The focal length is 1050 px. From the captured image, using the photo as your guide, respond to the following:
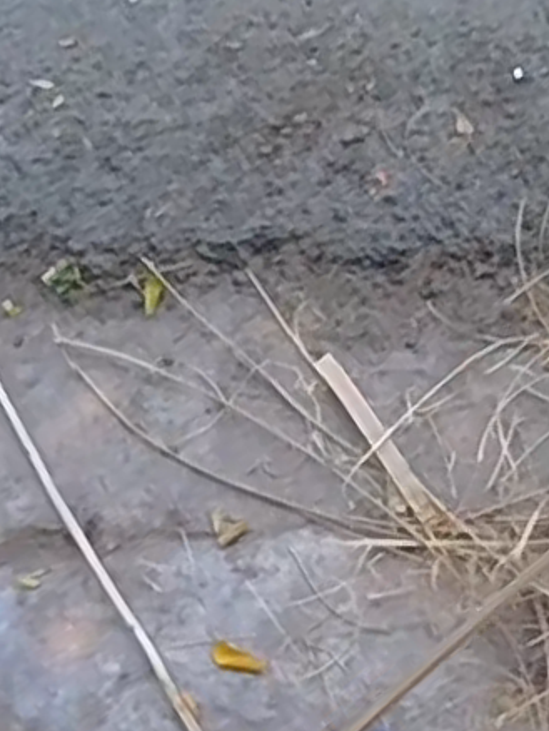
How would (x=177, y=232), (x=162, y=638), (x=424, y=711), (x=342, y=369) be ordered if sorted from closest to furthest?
1. (x=424, y=711)
2. (x=162, y=638)
3. (x=342, y=369)
4. (x=177, y=232)

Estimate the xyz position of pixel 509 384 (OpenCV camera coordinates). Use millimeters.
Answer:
(278, 22, 1220)

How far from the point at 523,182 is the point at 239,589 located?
0.643 m

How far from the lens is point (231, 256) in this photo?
4.587ft

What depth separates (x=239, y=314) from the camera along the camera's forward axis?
136.3 centimetres

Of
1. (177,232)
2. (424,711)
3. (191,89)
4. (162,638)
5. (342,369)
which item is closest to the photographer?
(424,711)

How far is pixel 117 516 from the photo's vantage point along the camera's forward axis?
4.029ft

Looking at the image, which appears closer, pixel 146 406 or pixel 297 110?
pixel 146 406

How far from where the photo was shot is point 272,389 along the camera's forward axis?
1284 mm

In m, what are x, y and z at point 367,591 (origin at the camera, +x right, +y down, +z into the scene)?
(0.099, 0.240, 1.094)

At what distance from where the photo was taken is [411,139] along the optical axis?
4.711 feet

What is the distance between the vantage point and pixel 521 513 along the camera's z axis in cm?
111.0

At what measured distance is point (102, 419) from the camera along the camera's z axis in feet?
4.305

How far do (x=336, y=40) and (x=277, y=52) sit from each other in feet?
0.289

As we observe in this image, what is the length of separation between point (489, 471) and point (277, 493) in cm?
24.4

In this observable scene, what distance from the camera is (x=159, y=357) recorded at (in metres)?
1.343

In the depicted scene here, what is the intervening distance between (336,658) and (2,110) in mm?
967

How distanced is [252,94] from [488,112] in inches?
13.37

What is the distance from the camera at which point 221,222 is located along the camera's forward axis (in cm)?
141.0

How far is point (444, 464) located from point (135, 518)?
36.1 centimetres

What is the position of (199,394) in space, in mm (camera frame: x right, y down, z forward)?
(-90, 37, 1297)

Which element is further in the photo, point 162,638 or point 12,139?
point 12,139

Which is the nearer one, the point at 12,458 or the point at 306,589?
the point at 306,589
